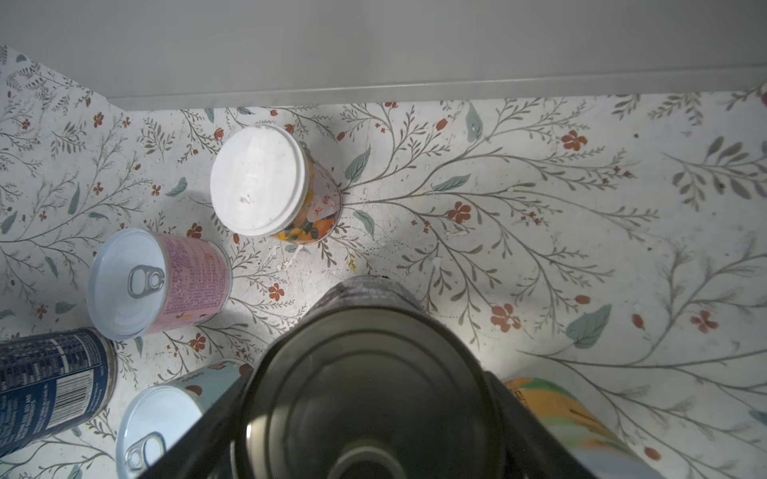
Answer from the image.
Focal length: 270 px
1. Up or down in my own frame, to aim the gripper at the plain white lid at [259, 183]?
up
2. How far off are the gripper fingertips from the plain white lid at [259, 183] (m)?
approx. 0.121 meters
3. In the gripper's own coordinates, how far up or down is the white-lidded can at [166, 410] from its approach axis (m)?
down 0.085 meters
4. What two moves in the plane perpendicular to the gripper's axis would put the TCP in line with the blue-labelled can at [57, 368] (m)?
left 0.259 meters, then down 0.108 meters
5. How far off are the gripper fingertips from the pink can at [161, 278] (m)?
approx. 0.173 meters
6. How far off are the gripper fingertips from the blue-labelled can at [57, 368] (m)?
approx. 0.296 meters
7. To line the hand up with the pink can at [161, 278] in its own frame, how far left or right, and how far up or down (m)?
left 0.143 meters, then down 0.023 meters
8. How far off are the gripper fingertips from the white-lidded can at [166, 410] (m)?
approx. 0.161 meters
